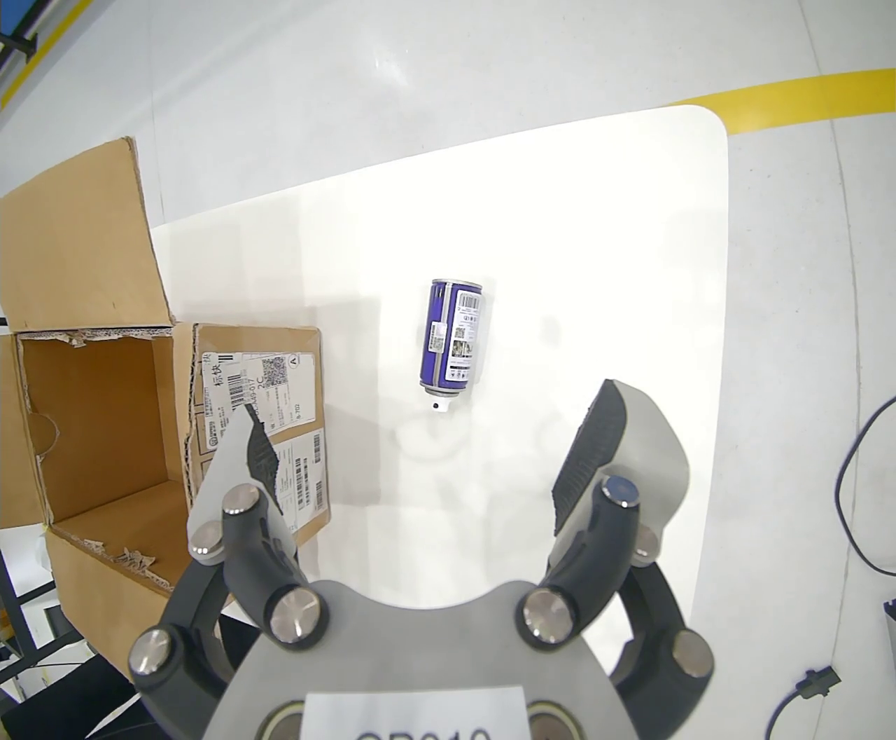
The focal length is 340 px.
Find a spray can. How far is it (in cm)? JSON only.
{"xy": [456, 301], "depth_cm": 27.9}
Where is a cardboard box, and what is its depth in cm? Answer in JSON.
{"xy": [116, 396], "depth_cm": 43.5}
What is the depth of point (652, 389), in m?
0.278
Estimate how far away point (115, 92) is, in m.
1.342
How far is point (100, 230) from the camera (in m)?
0.233
